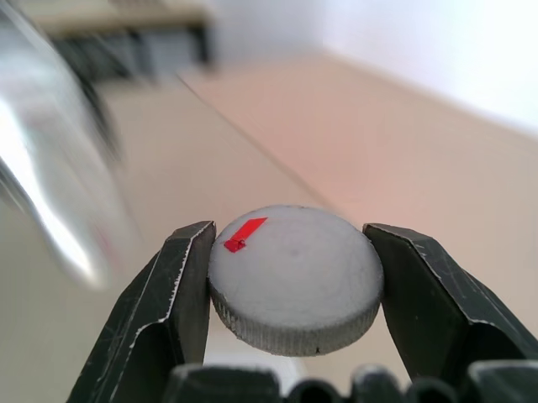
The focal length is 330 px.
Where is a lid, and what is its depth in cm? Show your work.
Location: (294, 275)
Endpoints: (209, 274), (382, 288)
Span in pixels = √((382 − 209)² + (288 − 274)²) = 174 px
Real span ≈ 4.3 cm
Distance from the camera = focal length × real span / span in pixels = 330 × 4.3 / 174 = 8.2 cm
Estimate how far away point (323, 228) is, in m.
0.096
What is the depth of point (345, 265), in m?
0.085
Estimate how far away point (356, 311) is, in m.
0.075
